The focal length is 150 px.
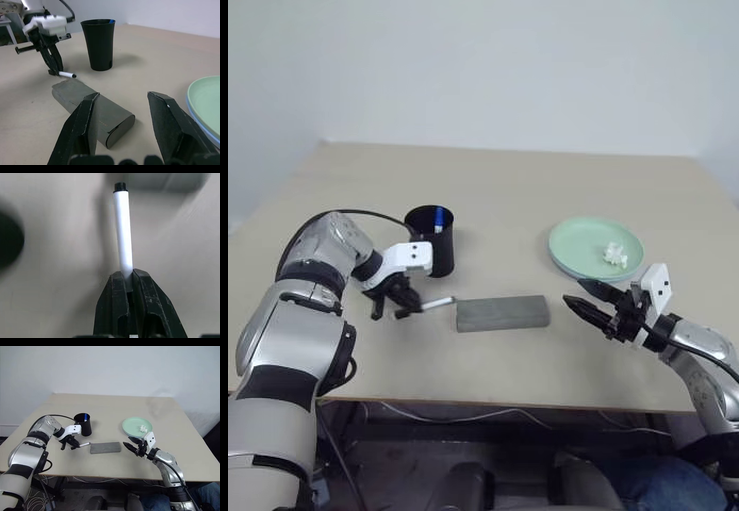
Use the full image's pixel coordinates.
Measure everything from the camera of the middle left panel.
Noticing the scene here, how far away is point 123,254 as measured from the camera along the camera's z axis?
9.4 centimetres

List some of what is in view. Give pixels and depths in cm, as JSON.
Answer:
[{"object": "white marker", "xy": [122, 232], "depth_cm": 9.1}]

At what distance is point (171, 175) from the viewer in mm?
104

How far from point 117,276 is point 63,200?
73mm

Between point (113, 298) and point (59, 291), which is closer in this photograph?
point (113, 298)

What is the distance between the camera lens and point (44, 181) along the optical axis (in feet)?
0.37

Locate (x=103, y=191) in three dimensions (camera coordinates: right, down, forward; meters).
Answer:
(-0.004, -0.049, 0.111)

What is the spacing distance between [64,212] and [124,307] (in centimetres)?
8.6

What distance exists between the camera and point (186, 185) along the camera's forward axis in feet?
0.36

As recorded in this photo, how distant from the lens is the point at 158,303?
0.07 meters

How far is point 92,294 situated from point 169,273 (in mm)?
63

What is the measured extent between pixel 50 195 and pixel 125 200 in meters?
0.06

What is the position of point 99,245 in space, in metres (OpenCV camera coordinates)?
(-0.008, -0.008, 0.114)

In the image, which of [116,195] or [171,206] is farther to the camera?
[171,206]

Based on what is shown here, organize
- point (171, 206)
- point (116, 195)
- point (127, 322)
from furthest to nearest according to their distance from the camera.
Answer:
1. point (171, 206)
2. point (116, 195)
3. point (127, 322)

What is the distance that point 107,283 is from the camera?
8.1cm

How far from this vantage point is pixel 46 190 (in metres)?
0.11

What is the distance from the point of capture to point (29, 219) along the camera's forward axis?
0.11 meters
